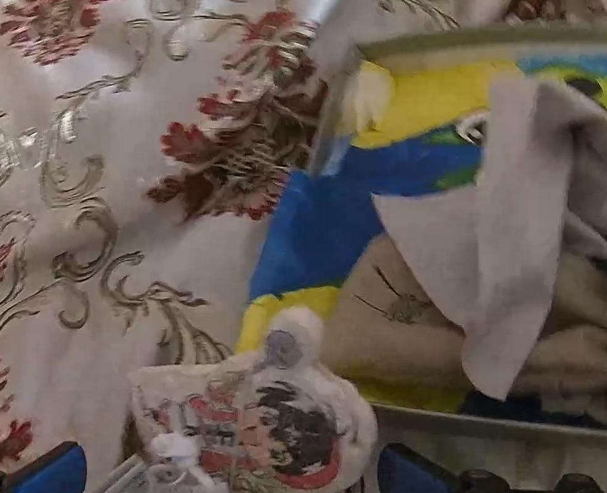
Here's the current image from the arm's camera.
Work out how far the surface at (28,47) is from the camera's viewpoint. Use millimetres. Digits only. 347
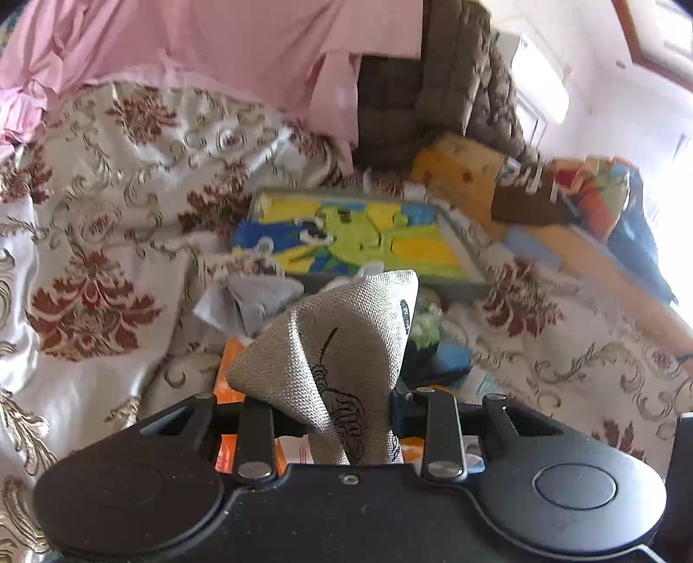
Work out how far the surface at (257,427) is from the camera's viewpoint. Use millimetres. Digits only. 78
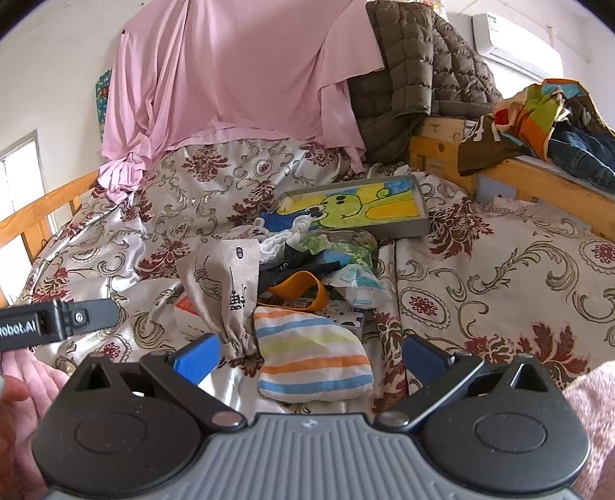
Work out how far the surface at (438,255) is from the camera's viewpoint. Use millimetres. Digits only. 448
